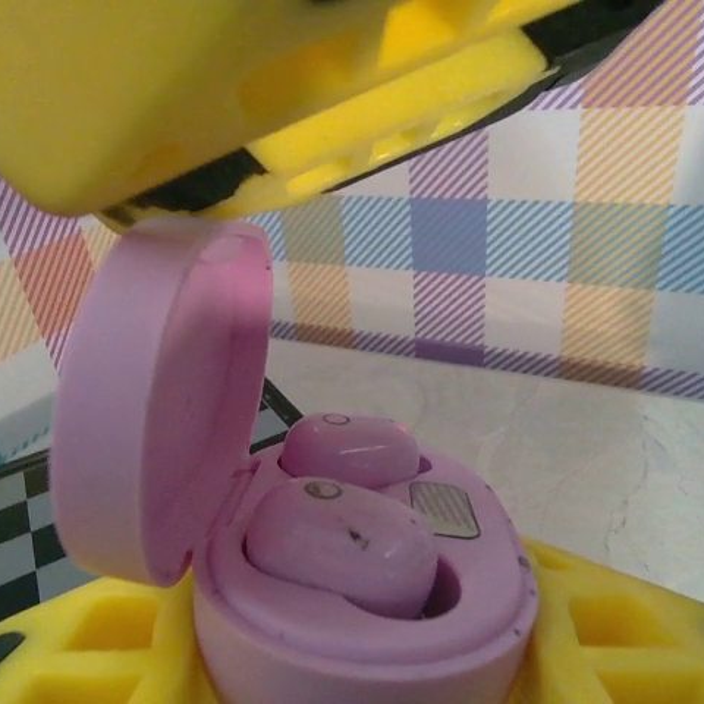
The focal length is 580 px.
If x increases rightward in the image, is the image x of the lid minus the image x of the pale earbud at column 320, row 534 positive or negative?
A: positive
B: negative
B
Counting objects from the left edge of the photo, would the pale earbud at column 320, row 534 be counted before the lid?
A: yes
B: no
B
